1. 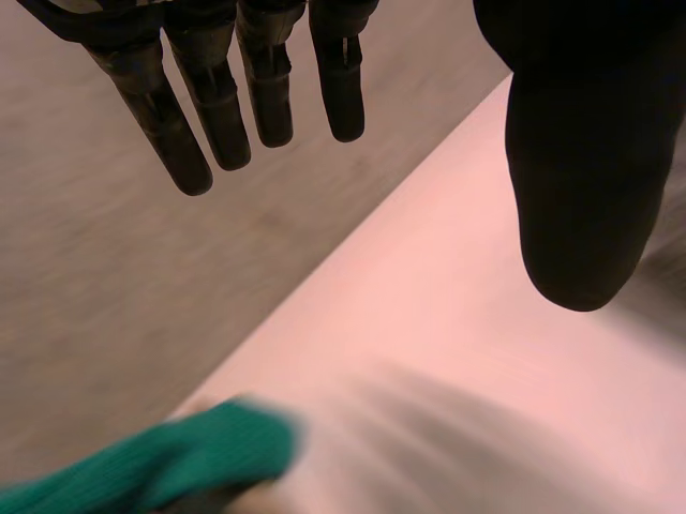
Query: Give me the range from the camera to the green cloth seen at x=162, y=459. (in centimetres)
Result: Estimated at 26.5 cm.
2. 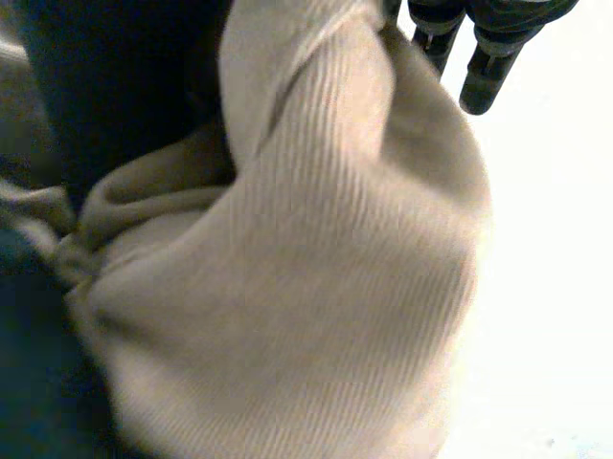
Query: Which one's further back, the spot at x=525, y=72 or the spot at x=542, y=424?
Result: My answer is the spot at x=525, y=72.
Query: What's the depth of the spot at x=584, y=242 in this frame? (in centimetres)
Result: Roughly 48.9 cm.
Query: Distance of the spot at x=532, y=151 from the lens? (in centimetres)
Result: 51.9 cm or so.
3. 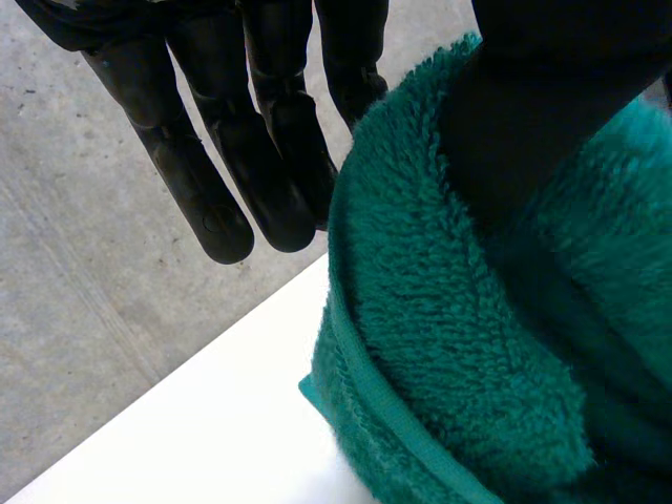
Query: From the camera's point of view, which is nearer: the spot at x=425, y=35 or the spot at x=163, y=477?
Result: The spot at x=163, y=477 is closer.
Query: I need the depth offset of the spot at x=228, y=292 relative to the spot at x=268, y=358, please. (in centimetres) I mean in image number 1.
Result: The gap is 10.2 cm.
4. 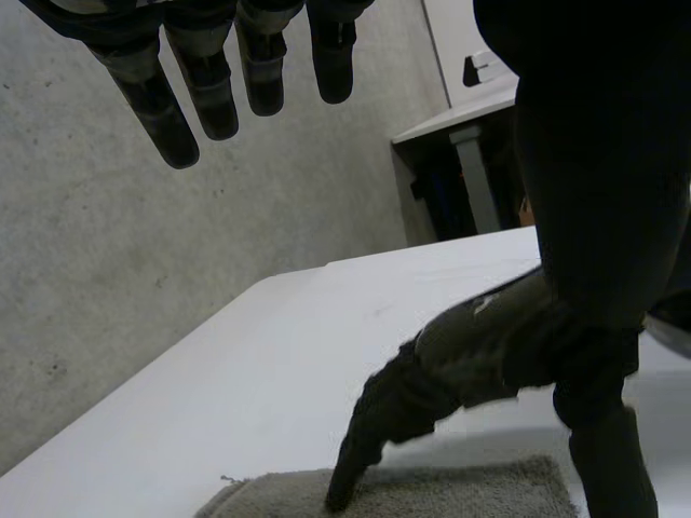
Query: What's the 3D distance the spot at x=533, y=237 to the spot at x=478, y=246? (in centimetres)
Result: It comes to 7.9 cm.
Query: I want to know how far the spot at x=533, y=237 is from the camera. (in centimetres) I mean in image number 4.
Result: Approximately 60.8 cm.
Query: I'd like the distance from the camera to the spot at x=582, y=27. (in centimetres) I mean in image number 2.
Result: Somewhere near 54.4 cm.
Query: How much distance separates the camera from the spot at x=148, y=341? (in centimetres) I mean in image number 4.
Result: 69.3 cm, roughly.
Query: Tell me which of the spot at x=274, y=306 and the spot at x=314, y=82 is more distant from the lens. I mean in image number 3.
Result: The more distant is the spot at x=314, y=82.
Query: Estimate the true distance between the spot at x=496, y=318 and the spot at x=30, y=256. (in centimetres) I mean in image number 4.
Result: They're about 62.1 cm apart.
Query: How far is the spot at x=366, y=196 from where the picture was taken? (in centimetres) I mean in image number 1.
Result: Roughly 72.9 cm from the viewpoint.
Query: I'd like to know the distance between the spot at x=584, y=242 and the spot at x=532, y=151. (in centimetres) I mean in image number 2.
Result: The distance is about 13.8 cm.
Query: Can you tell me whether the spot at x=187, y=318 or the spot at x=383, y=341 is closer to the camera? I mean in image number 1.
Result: Pretty sure it's the spot at x=383, y=341.
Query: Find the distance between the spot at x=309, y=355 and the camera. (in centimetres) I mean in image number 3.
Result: The camera is 46.7 cm from the spot at x=309, y=355.
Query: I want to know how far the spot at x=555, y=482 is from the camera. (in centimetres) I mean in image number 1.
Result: About 19.5 cm from the camera.
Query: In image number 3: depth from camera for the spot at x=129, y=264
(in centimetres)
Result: The depth is 59.6 cm.
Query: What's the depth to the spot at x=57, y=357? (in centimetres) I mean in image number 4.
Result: I'd estimate 57.5 cm.
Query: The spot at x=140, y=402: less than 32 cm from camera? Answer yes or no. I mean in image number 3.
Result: no
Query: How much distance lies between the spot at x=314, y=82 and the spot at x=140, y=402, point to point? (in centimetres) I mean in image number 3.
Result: Roughly 65.5 cm.
